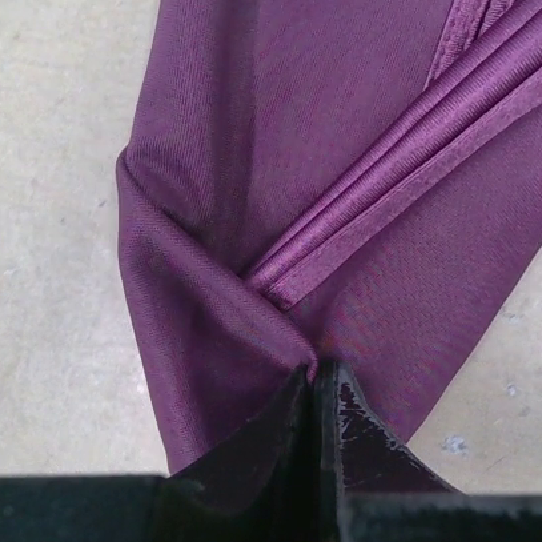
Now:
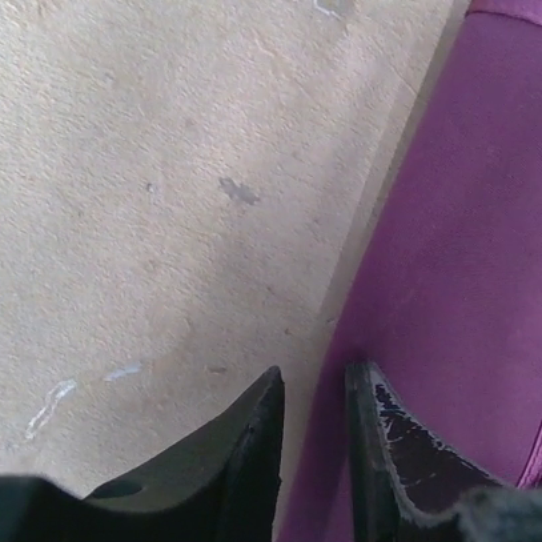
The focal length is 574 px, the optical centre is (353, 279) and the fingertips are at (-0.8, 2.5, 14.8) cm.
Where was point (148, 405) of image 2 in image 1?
out of view
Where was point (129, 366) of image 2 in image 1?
out of view
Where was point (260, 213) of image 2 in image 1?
[2, 107]
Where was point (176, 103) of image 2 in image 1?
out of view
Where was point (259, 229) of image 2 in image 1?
[5, 124]
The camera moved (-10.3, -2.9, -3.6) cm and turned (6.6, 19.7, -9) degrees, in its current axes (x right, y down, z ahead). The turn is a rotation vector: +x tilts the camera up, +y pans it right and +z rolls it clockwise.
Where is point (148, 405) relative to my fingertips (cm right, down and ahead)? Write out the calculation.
In image 1: out of view, so can't triangulate
Depth by eye ≈ 14.5 cm
Right of the camera = (x - centre x) × depth / focal length = (148 - 353) × 14.5 / 574 = -5.2 cm
Down from the camera = (y - centre y) × depth / focal length = (405 - 279) × 14.5 / 574 = 3.2 cm
From the fingertips = (right, down, depth) - fingertips = (-5.2, 3.2, 14.5) - (-0.8, 2.5, 14.8) = (-4.4, 0.7, -0.3) cm
Between the fingers? maybe
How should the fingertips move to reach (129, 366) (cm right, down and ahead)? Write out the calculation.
In image 1: out of view, so can't triangulate
Depth by eye ≈ 14.3 cm
Right of the camera = (x - centre x) × depth / focal length = (129 - 353) × 14.3 / 574 = -5.6 cm
Down from the camera = (y - centre y) × depth / focal length = (366 - 279) × 14.3 / 574 = 2.2 cm
From the fingertips = (right, down, depth) - fingertips = (-5.6, 2.2, 14.3) - (-0.8, 2.5, 14.8) = (-4.8, -0.3, -0.5) cm
Between the fingers? maybe
